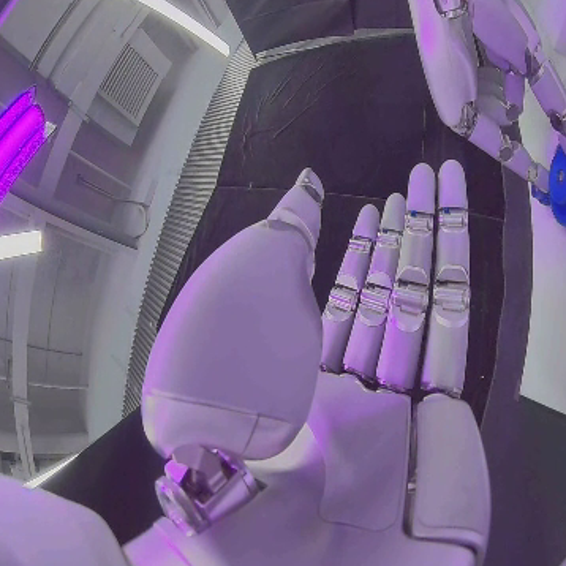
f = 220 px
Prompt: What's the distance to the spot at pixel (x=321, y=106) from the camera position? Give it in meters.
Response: 0.744 meters from the camera.

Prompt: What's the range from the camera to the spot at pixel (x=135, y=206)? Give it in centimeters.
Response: Roughly 148.5 centimeters from the viewpoint.

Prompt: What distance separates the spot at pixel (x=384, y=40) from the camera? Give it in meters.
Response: It's roughly 0.629 meters from the lens.

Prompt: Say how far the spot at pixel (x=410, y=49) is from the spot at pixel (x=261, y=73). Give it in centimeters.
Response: ~78.7 centimeters

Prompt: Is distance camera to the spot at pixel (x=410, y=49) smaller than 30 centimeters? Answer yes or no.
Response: No.

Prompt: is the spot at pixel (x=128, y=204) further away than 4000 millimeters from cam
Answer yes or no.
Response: No.

